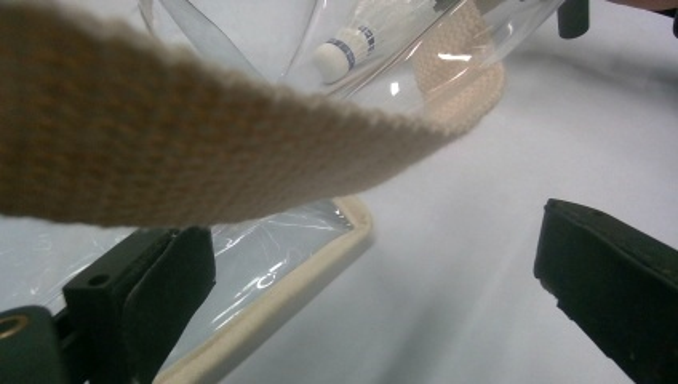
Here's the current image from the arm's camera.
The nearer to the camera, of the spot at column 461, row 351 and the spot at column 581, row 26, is the spot at column 461, row 351.
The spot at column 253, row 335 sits 12.9 cm from the camera.
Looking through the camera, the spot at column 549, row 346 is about 14.5 cm away.
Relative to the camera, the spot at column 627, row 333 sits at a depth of 6.3 cm.
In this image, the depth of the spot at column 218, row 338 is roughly 12.4 cm.
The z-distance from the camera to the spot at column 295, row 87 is 24.8 cm.
